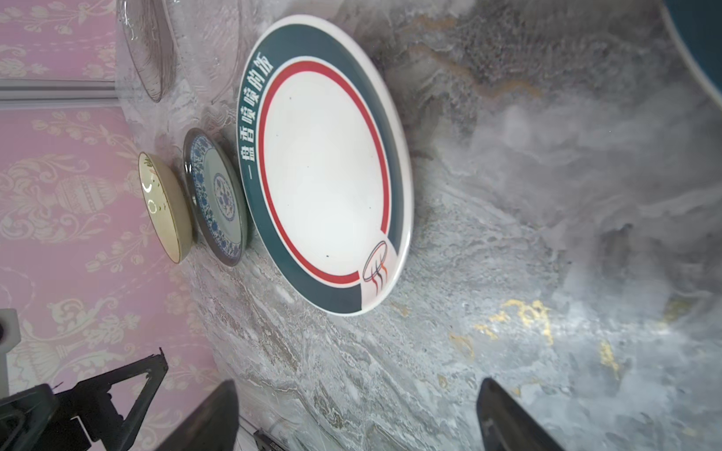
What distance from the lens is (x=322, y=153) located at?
7.87 inches

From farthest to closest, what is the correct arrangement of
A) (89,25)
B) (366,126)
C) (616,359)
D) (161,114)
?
(89,25)
(161,114)
(366,126)
(616,359)

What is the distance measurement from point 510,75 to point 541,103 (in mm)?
16

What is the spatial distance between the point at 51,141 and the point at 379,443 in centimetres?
82.8

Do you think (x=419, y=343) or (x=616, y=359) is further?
(x=419, y=343)

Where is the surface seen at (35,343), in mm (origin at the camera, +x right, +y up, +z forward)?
(-608, -207, 543)

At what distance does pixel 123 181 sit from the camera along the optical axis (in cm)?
67.8

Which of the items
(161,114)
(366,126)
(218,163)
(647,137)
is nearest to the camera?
(647,137)

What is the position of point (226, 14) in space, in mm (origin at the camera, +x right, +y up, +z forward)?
(-112, 165, 246)

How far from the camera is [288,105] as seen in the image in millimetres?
212

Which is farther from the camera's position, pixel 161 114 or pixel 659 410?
pixel 161 114

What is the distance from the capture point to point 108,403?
24.7 centimetres

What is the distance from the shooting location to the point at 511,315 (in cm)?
14.3

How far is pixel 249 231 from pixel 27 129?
2.092 ft

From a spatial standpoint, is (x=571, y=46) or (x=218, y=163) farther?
(x=218, y=163)

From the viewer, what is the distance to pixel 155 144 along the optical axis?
20.55 inches

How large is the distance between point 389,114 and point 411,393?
0.176 m

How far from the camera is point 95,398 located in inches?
9.55

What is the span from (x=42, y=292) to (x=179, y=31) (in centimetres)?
57.6

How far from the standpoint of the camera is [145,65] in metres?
0.432

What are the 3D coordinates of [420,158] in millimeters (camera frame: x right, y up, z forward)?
(31, 32, 154)

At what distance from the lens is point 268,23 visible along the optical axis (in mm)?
213

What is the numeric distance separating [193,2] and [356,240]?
27.3 centimetres
